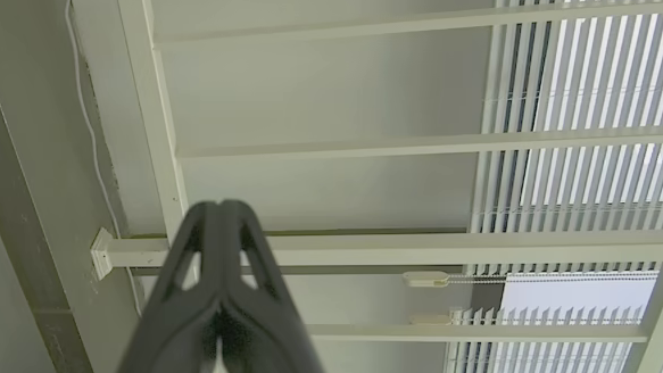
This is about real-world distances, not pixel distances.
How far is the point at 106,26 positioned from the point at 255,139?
36.3 cm

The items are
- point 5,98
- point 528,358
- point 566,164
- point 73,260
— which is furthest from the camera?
point 528,358

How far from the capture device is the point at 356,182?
1.184 metres

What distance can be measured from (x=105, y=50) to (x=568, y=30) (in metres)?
0.762

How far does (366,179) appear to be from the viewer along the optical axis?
1.182 meters

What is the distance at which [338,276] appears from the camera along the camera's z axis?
1255 millimetres

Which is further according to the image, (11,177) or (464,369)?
(464,369)

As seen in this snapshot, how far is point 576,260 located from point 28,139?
2.889 feet

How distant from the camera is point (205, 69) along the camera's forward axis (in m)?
1.042

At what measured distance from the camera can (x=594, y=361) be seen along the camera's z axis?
1.236 meters

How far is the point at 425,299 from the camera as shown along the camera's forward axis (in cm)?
121.9

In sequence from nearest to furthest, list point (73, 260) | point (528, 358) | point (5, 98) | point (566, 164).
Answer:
point (5, 98) → point (73, 260) → point (566, 164) → point (528, 358)

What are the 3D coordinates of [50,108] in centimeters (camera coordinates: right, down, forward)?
(-43.4, -12.4, 80.4)

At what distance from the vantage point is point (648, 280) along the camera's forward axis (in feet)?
3.793

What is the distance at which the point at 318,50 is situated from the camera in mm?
1044

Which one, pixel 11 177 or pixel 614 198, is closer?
pixel 11 177

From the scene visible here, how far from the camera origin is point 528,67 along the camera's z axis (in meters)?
0.950

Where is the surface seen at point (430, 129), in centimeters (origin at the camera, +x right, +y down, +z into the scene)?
(18.2, -11.1, 113.7)

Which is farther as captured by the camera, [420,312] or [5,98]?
[420,312]

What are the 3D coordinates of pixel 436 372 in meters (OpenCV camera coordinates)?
(0.222, 0.406, 1.295)

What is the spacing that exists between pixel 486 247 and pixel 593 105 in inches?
10.89

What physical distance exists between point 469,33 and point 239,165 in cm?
48.6

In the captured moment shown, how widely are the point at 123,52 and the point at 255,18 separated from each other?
0.252m
